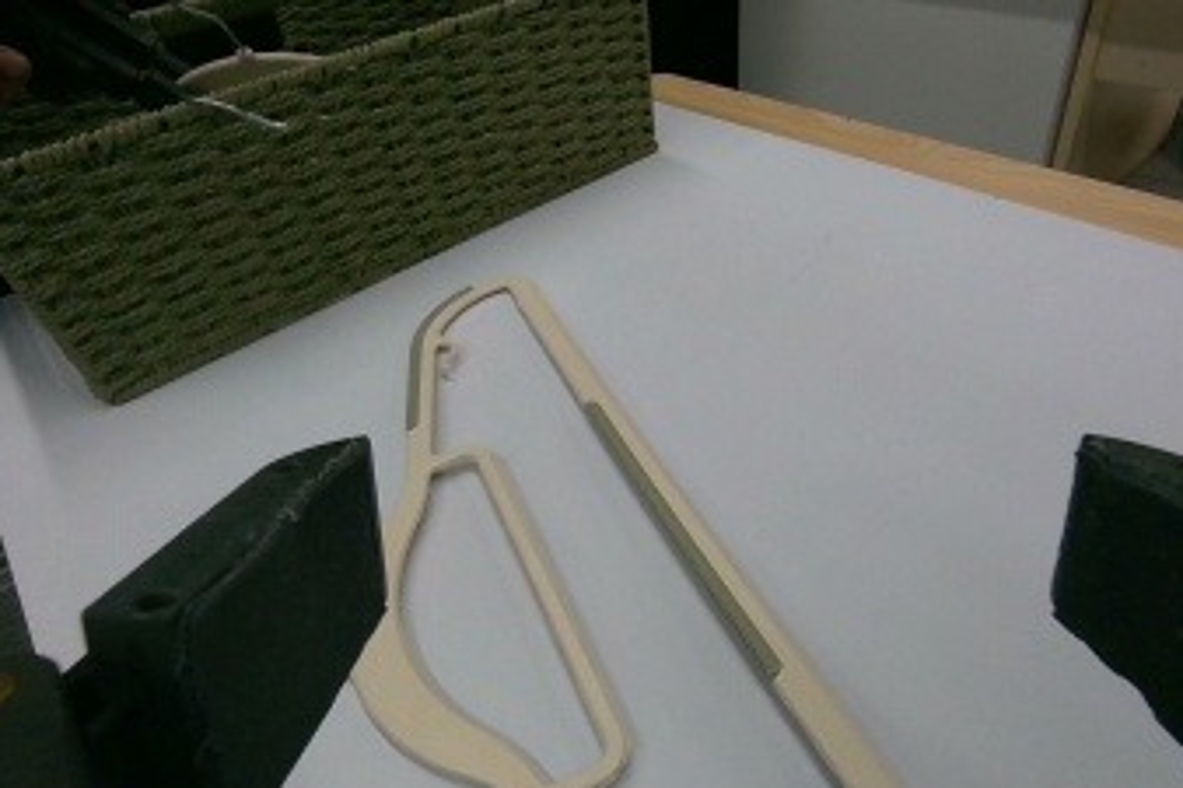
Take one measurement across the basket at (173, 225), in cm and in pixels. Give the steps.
Actual size ≈ 36.8 cm
Edges: (0, 268), (646, 48)
Apparent size = sqrt((646 - 0)^2 + (268 - 48)^2) = 682 px
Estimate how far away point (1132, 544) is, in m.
0.082
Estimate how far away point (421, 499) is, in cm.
30.3
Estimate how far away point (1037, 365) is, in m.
0.329
